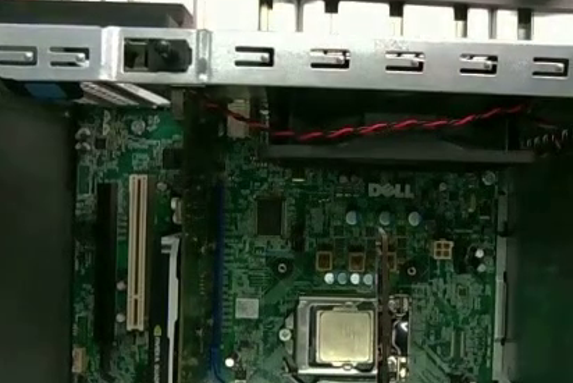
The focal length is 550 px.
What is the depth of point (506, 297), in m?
0.330
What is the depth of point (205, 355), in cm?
28.7
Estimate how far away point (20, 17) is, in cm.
18.5
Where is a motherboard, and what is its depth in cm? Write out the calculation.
Location: (228, 263)
Edges: (74, 308), (492, 328)
Apparent span = √((492 - 74)² + (328 - 308)²) = 418 px
True span ≈ 24.3 cm
Depth = focal length × true span / apparent span = 550 × 24.3 / 418 = 32.0 cm
